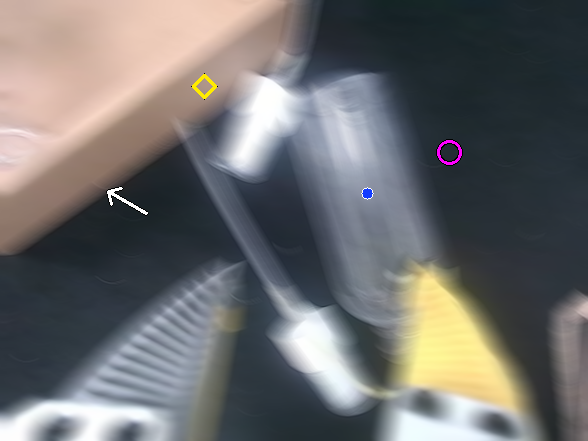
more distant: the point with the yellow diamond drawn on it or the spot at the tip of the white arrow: the spot at the tip of the white arrow
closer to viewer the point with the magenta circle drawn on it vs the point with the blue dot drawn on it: the point with the blue dot drawn on it
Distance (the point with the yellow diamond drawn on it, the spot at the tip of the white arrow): 0.071 m
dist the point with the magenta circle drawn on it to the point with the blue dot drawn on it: 0.069 m
